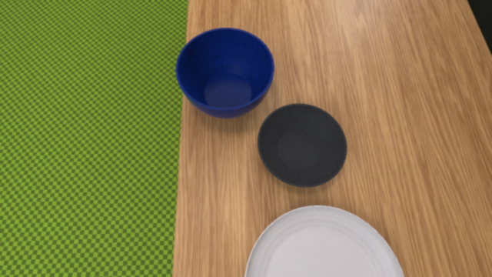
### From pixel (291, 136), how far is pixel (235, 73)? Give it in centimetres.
15.1 cm.

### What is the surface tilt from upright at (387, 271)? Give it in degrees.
68°.

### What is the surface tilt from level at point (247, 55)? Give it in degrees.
67°.

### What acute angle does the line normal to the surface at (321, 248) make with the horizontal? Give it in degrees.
90°.

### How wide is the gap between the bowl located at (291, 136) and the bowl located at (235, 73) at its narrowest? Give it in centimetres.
2.2 cm.

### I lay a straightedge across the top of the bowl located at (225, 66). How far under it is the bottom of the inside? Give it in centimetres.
7.4 cm.

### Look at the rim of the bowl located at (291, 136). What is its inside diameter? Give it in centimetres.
12.6 cm.

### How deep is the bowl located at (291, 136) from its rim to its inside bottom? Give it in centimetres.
2.9 cm.

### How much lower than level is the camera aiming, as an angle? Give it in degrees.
68°.

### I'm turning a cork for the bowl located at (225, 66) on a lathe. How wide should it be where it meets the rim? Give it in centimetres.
13.8 cm.

